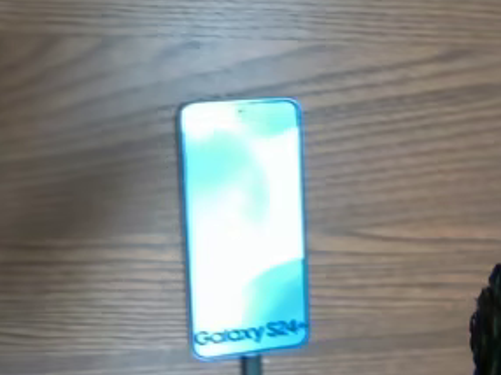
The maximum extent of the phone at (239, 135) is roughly 158 mm.
